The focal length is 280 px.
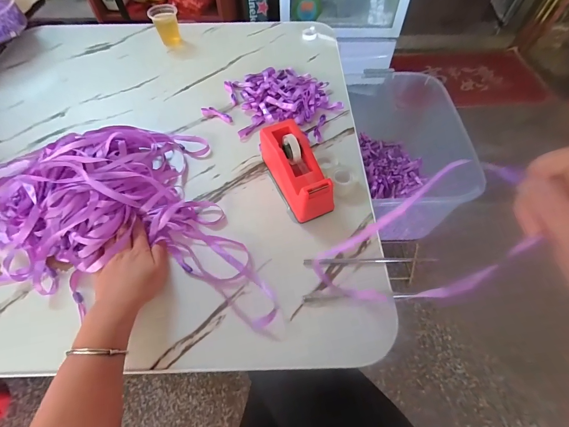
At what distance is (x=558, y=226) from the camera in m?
0.203

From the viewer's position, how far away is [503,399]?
3.064ft

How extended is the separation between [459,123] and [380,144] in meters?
0.330

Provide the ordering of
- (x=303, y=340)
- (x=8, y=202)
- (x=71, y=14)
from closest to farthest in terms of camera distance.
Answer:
(x=303, y=340) → (x=8, y=202) → (x=71, y=14)

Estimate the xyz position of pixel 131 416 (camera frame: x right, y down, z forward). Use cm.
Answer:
(-48.8, 64.9, 90.8)

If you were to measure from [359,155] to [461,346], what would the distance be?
93.2 cm

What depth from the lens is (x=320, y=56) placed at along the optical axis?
666 mm

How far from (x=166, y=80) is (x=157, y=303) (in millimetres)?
497

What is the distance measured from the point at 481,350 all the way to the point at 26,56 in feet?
5.238

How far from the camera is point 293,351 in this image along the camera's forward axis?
0.336 m

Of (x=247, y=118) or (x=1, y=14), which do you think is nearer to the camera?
(x=247, y=118)

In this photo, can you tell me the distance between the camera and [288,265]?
39.2 cm

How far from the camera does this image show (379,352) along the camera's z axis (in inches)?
13.11

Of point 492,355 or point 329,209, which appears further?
point 492,355

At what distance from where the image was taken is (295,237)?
0.417 metres

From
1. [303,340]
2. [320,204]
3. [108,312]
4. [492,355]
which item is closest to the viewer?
[108,312]

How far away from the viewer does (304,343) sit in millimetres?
342

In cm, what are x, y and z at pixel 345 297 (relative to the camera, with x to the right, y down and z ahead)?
(7.8, 10.8, 36.2)

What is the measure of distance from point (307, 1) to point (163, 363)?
5.294ft

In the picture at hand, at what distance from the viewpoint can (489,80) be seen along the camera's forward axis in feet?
6.229

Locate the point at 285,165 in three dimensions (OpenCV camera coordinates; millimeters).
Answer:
(2, -70, 411)

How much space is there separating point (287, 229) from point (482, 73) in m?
2.291

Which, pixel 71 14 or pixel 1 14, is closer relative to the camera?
pixel 1 14
